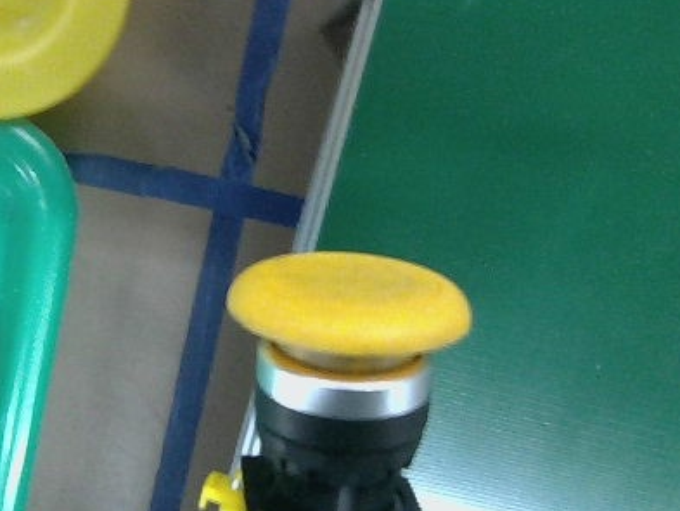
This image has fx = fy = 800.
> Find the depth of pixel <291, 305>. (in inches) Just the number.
5.4
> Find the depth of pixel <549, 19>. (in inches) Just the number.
7.2
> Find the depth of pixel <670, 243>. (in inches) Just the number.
7.7
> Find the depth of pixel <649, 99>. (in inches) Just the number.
7.5
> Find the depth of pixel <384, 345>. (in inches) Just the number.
5.2
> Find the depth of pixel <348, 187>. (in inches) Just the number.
7.1
